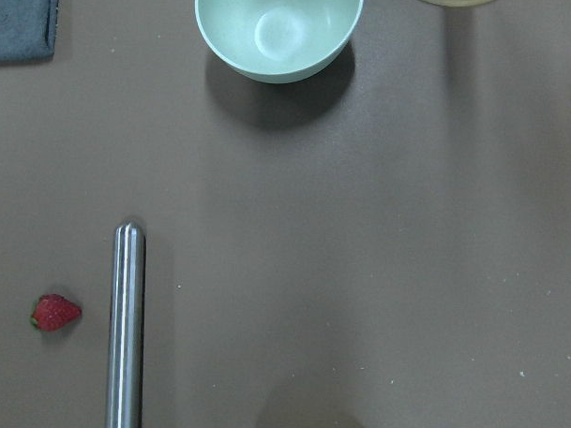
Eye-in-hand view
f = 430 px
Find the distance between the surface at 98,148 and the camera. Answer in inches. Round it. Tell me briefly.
The depth of the surface at 98,148 is 16 in.

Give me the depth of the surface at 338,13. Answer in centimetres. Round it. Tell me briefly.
From the lens, the surface at 338,13 is about 36 cm away.

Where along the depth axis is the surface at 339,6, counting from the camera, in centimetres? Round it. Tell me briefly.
The distance from the camera to the surface at 339,6 is 36 cm.

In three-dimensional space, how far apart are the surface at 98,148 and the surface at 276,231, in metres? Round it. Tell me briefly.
The surface at 98,148 and the surface at 276,231 sit about 0.18 m from each other.

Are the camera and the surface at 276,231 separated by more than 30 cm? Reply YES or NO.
YES.

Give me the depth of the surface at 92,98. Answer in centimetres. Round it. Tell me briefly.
From the lens, the surface at 92,98 is about 41 cm away.

